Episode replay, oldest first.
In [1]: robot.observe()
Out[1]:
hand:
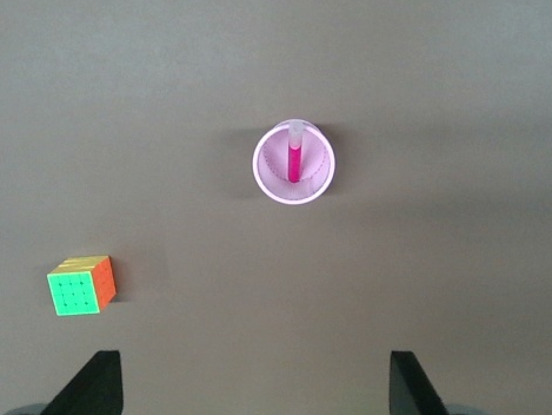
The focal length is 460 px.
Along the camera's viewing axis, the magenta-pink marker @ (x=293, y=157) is 0.54 m out.
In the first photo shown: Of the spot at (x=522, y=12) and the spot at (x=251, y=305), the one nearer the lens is the spot at (x=522, y=12).
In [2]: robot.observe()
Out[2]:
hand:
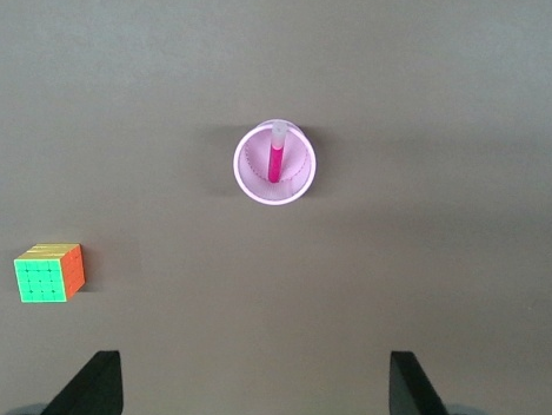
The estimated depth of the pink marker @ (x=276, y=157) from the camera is 0.54 m.
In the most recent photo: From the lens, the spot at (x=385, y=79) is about 0.57 m away.
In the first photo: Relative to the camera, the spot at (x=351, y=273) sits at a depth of 0.63 m.
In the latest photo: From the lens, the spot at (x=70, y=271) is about 0.60 m away.
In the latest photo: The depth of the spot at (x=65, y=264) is 0.59 m.
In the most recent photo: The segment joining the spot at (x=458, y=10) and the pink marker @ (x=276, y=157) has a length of 0.29 m.
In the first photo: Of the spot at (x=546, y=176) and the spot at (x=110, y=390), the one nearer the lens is the spot at (x=110, y=390).
